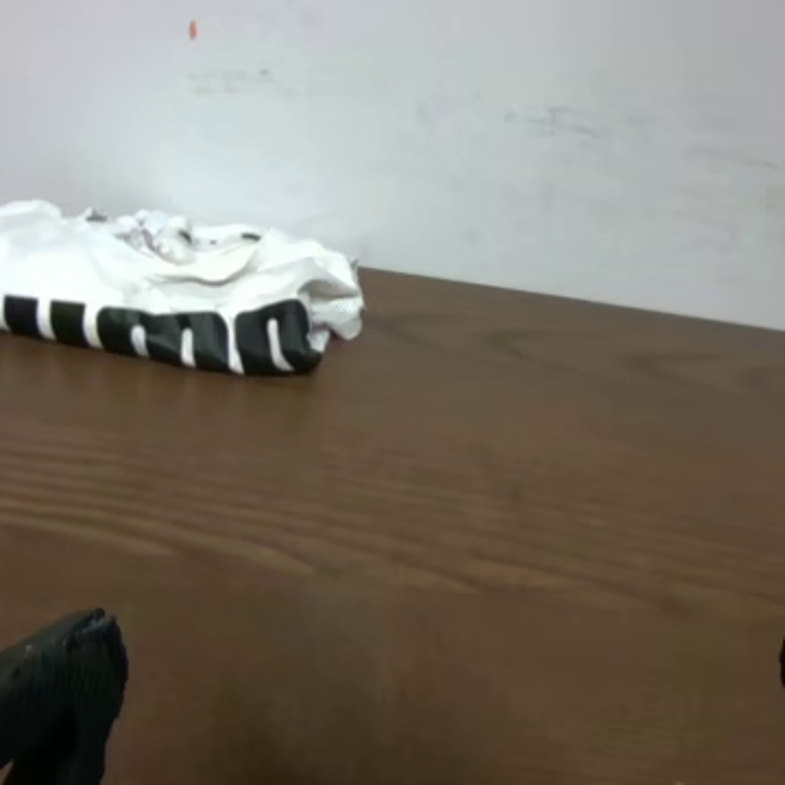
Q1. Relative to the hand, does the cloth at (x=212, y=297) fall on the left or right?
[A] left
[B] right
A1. A

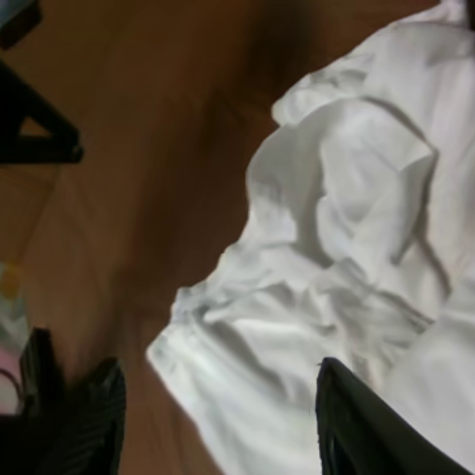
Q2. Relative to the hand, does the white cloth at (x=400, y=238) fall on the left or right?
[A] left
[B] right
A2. B

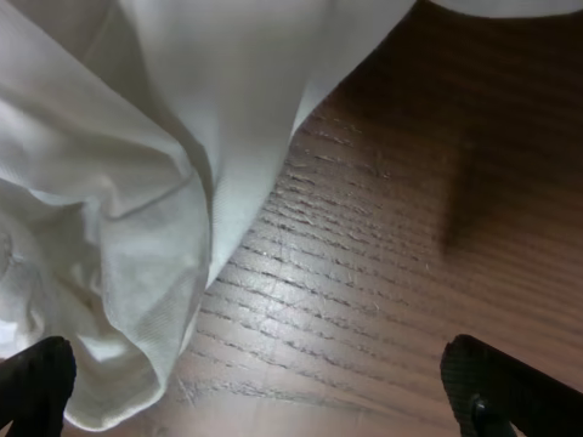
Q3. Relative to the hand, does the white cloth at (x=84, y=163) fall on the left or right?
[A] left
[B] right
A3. A

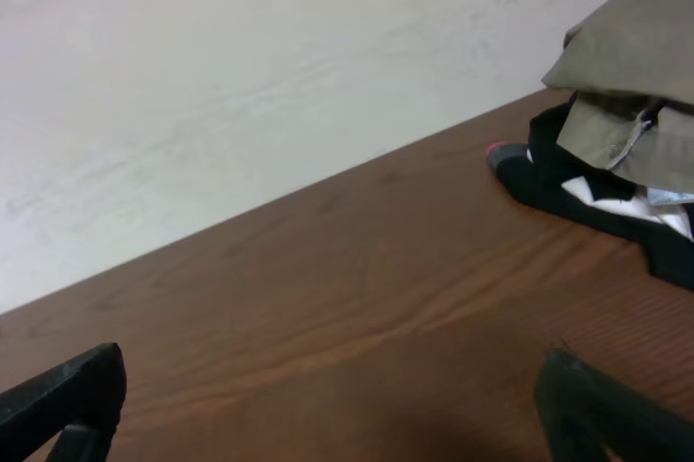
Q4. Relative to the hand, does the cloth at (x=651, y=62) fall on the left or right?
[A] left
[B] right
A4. B

